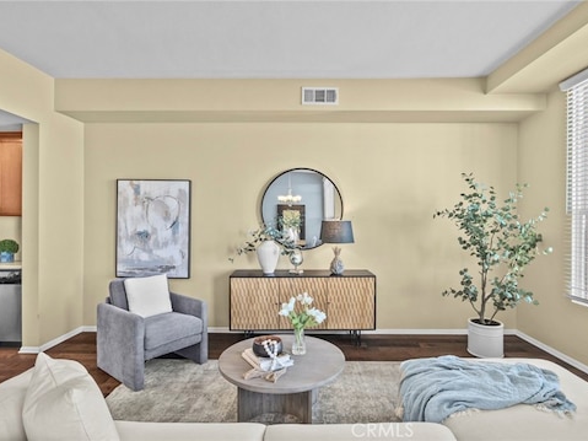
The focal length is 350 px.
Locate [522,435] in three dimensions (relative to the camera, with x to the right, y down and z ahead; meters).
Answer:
(0.99, 0.93, 1.48)

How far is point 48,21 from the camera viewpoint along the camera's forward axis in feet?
8.62

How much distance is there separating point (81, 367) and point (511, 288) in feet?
11.3

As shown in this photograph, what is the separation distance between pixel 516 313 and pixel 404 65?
3.09 m

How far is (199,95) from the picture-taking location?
3.66m

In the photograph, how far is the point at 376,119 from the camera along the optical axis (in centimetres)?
390

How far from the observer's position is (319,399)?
8.39 ft

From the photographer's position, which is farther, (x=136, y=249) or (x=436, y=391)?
(x=136, y=249)

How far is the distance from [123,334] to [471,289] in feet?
10.4

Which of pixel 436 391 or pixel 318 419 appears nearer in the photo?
pixel 436 391

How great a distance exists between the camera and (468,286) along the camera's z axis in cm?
344

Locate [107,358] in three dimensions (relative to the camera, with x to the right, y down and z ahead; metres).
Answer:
(-1.55, 1.14, 2.94)

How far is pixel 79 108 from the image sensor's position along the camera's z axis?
368cm

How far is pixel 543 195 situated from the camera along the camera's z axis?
3.56m

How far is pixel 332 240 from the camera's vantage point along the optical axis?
3.69m

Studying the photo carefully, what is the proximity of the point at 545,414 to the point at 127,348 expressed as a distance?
2725 millimetres

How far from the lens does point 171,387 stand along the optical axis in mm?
2756

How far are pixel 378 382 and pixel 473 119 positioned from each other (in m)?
2.96

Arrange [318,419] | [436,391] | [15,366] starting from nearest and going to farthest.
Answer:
[436,391], [318,419], [15,366]

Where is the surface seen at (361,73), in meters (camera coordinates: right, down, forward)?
(0.68, -1.47, 3.46)

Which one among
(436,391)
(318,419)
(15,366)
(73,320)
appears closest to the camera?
(436,391)

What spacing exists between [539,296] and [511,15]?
279 cm
